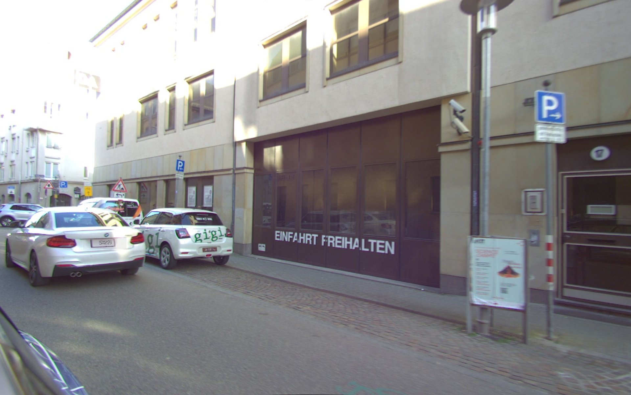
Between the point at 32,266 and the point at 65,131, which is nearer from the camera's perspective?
the point at 32,266

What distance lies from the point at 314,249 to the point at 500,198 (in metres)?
5.42

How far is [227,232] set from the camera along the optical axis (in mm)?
8822

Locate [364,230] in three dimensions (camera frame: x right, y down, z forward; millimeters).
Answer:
(1462, 897, 8843)

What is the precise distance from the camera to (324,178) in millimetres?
9828

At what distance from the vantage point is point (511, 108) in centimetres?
617

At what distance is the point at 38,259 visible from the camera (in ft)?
18.2

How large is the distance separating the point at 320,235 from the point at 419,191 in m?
3.29

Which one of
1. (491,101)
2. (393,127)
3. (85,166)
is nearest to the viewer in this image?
(491,101)

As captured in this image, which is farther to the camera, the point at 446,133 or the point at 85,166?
the point at 85,166

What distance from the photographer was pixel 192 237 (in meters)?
7.94

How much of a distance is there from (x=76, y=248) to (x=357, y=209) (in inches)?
249

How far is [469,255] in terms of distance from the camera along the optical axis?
6521mm

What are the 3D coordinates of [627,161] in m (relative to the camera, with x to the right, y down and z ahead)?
(4.94, -0.52, 5.12)

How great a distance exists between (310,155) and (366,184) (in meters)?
2.28

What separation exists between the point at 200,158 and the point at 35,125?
81.4 ft

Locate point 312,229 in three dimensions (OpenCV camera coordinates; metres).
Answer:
(0.07, 1.02, 10.21)

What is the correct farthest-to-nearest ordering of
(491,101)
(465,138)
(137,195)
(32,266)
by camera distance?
(137,195)
(465,138)
(32,266)
(491,101)

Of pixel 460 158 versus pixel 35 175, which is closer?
pixel 460 158

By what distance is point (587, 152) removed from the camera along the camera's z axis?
5.42 m

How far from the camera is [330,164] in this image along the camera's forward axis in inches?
384

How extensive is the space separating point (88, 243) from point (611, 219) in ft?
28.0

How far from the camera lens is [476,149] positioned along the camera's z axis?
670 centimetres
